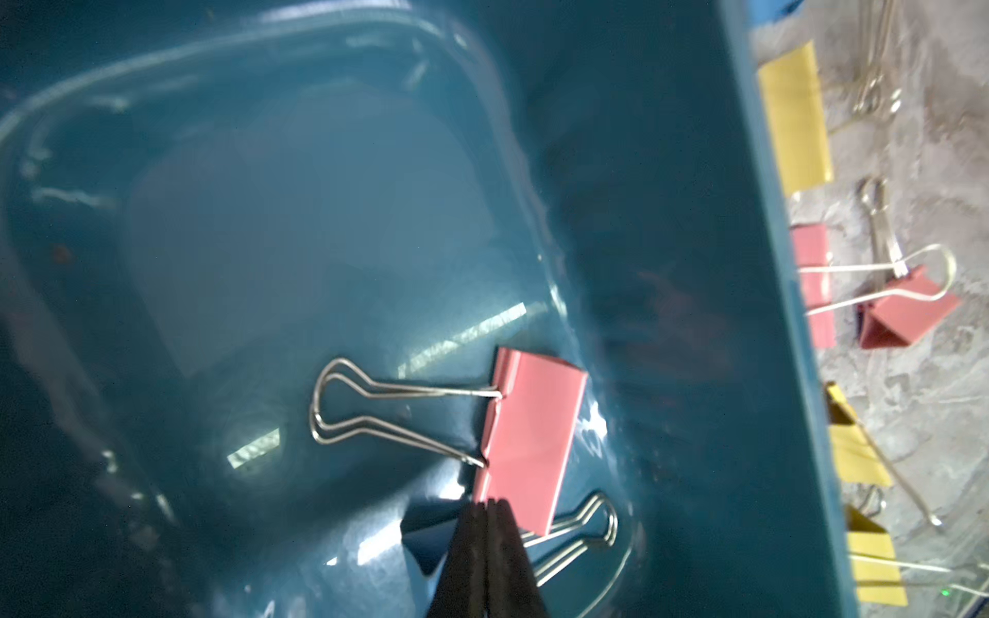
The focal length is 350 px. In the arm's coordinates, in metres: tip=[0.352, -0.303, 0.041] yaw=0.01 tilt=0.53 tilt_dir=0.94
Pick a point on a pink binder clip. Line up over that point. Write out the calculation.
Pink binder clip: at (529, 438)
Going straight down, the gripper lands at: (467, 478)
Gap right in the picture ≈ 0.017 m
Gap up in the picture ≈ 0.015 m
Picture right, in the arm's axes = (cos(yaw), sin(yaw)) = (cos(0.01), sin(0.01)) = (1.000, 0.010)
Picture up, in the arm's axes = (-sin(yaw), cos(yaw)) = (-0.010, 1.000)
Move = gap right * picture right + gap up * picture up = 0.017 * (1.000, 0.010) + 0.015 * (-0.010, 1.000) = (0.017, 0.015) m
Goal = tip + move = (0.352, -0.303) + (0.017, 0.015) = (0.369, -0.288) m
Length of the move = sqrt(0.017^2 + 0.015^2) = 0.023 m
Lined up before moving (within 0.02 m)? 0.023 >= 0.02, so no
